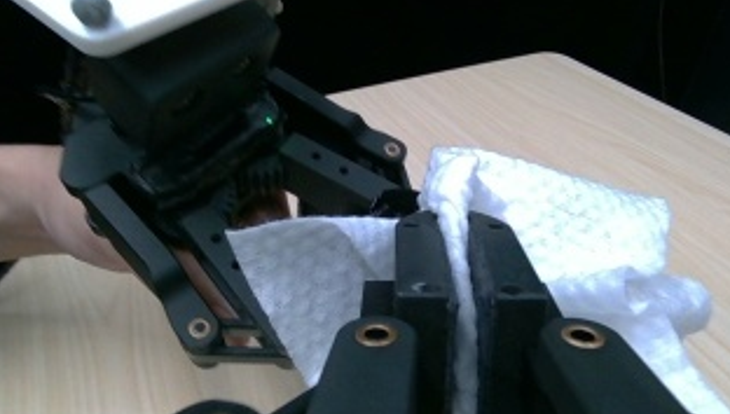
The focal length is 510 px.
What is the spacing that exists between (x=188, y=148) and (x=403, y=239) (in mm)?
95

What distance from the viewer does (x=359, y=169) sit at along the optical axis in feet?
0.547

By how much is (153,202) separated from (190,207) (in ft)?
0.034

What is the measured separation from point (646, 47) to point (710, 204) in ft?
3.307

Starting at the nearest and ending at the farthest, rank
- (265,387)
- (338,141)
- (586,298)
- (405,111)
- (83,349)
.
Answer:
(586,298)
(338,141)
(265,387)
(83,349)
(405,111)

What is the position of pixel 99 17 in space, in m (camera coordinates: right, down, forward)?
(-0.056, -0.040, 0.112)

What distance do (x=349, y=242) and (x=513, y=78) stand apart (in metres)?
0.505

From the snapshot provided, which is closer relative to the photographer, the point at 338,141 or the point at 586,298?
the point at 586,298

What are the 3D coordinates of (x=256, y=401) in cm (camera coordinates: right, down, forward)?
(-5.3, 9.6, 25.2)

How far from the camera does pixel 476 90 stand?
1.737 feet

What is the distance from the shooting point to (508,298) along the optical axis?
7.0cm

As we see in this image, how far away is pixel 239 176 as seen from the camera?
17.1 cm

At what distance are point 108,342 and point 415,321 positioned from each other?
26.4cm

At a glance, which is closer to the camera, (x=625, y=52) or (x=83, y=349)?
(x=83, y=349)

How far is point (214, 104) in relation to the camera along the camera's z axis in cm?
15.5

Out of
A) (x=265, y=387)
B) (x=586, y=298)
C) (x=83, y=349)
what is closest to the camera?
(x=586, y=298)

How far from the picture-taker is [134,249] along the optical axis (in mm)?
143

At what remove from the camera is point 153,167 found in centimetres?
15.3

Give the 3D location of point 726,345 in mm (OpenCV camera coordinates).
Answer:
(201, 77, 268)

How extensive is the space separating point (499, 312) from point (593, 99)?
1.656ft

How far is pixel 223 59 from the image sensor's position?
141 millimetres

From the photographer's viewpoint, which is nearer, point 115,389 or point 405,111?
point 115,389

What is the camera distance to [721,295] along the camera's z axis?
0.296 metres
